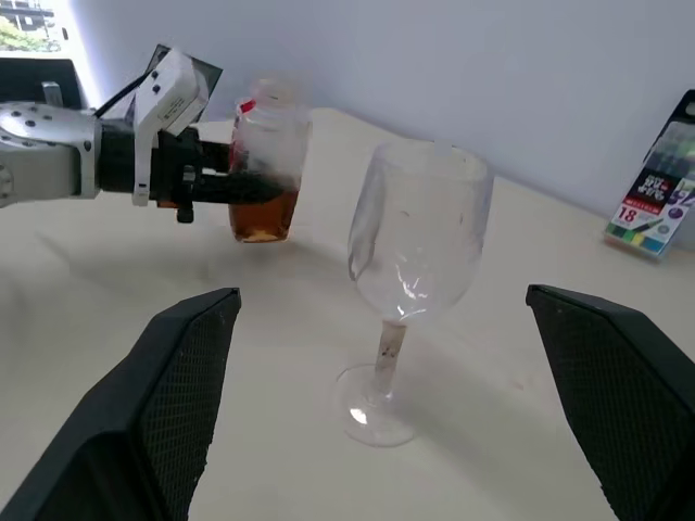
Depth-wise, the amber drink near (262,216) or the surface at (683,262): which comes first? Format: JSON
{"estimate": "amber drink near (262,216)"}
Depth-wise, the surface at (179,379) or the surface at (374,248): which comes first? Format: JSON
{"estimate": "surface at (179,379)"}
Estimate depth: the surface at (197,427). Use centimetres. Format: JSON
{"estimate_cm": 7.4}
In the actual world, the surface at (197,427) is how far from the amber drink near (262,216)? Use centimetres. Format: JSON
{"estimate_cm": 32.0}
What depth would a depth sensor at the camera report for the surface at (576,305)? Use centimetres. Format: JSON
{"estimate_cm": 8.4}
Depth reading at the surface at (203,320)? Use centimetres. Format: JSON
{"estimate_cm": 7.8}
Could you estimate how far the surface at (171,443) is from the camera? Use centimetres. Format: JSON
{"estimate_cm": 6.5}
